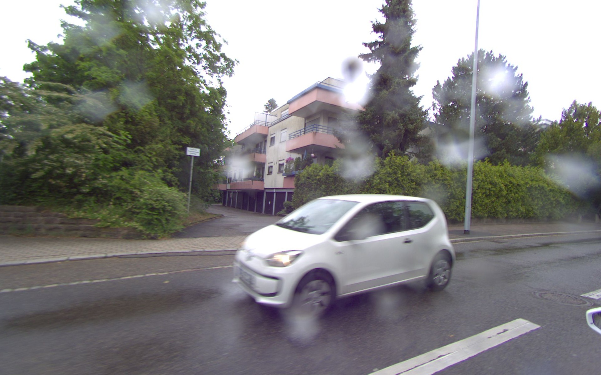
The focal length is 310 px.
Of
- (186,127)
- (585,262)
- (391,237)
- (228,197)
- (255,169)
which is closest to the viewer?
(391,237)

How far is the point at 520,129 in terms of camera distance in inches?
907

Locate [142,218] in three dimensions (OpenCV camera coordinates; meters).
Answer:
(-4.50, 0.77, 8.64)

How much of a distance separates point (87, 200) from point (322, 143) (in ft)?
46.9

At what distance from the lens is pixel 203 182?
16.5m

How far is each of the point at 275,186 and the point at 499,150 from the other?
59.1ft

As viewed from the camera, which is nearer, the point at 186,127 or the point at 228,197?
the point at 186,127

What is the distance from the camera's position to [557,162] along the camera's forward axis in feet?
73.2

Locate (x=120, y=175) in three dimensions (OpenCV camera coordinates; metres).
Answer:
(-5.21, -0.41, 8.83)

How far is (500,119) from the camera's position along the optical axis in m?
22.1

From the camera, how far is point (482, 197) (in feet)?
53.2

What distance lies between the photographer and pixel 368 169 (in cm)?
1247

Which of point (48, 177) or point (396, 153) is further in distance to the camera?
point (396, 153)

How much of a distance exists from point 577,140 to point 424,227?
23878 millimetres

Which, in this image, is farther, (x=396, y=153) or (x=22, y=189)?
(x=396, y=153)

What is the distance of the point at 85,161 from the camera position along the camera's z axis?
8233 mm

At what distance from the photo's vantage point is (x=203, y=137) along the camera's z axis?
14.0 metres

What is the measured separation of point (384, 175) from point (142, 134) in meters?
9.26

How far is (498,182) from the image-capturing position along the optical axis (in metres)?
16.9

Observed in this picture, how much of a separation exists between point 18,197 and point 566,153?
29.9 metres

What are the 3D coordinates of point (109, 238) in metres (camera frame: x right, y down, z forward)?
(-4.90, 1.20, 7.80)

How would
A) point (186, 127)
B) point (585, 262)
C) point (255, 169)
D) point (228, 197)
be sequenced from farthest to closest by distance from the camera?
point (228, 197) > point (255, 169) > point (186, 127) > point (585, 262)

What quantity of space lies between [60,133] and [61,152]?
0.82 metres
